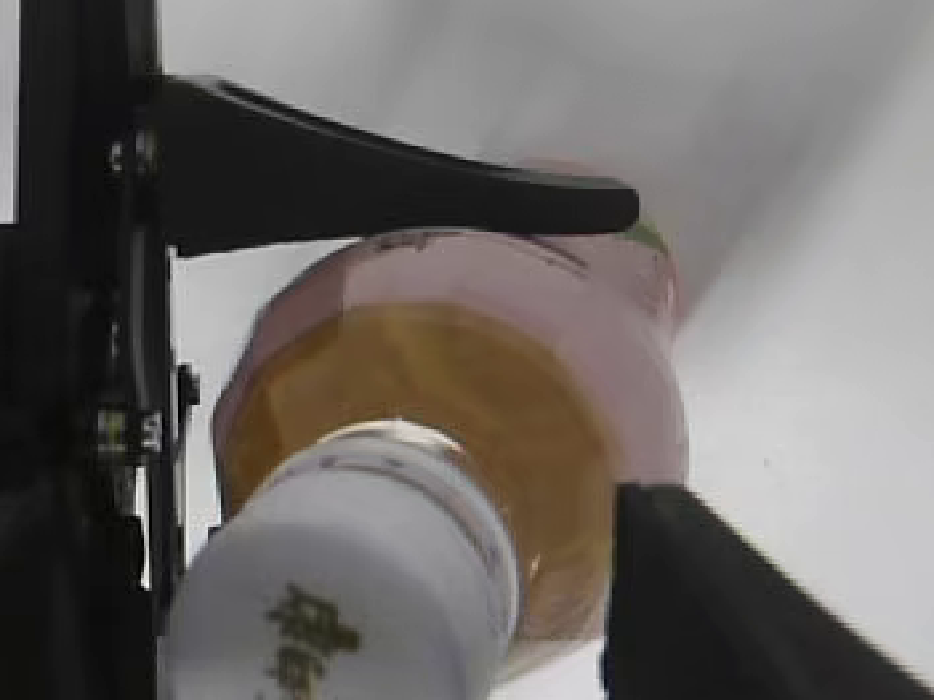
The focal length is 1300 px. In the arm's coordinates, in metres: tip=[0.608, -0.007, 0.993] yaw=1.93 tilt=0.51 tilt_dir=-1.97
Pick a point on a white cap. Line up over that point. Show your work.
White cap: at (341, 626)
Going straight down, the gripper lands at: (331, 584)
Error right in the picture ≈ 0.007 m
Error up in the picture ≈ 0.002 m
Picture right, in the arm's axes = (cos(yaw), sin(yaw)) = (cos(1.93), sin(1.93)) = (-0.352, 0.936)
Picture up, in the arm's axes = (-sin(yaw), cos(yaw)) = (-0.936, -0.352)
Move = error right × picture right + error up × picture up = 0.007 × (-0.352, 0.936) + 0.002 × (-0.936, -0.352) = (-0.004, 0.006) m
Goal = tip + move = (0.608, -0.007) + (-0.004, 0.006) = (0.604, -0.001) m
Length of the move = √((-0.004)² + 0.006²) = 0.007 m
Lined up to begin with (within 0.02 m)? 0.007 < 0.02, so yes
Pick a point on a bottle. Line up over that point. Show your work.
Bottle: at (435, 413)
Going straight down, the gripper lands at: (331, 584)
Error right in the picture ≈ 0.002 m
Error up in the picture ≈ 0.012 m
Picture right, in the arm's axes = (cos(yaw), sin(yaw)) = (cos(1.93), sin(1.93)) = (-0.352, 0.936)
Picture up, in the arm's axes = (-sin(yaw), cos(yaw)) = (-0.936, -0.352)
Move = error right × picture right + error up × picture up = 0.002 × (-0.352, 0.936) + 0.012 × (-0.936, -0.352) = (-0.012, -0.002) m
Goal = tip + move = (0.608, -0.007) + (-0.012, -0.002) = (0.596, -0.009) m
Length of the move = √((-0.012)² + (-0.002)²) = 0.012 m
Lined up to begin with (within 0.02 m)? 0.012 < 0.02, so yes
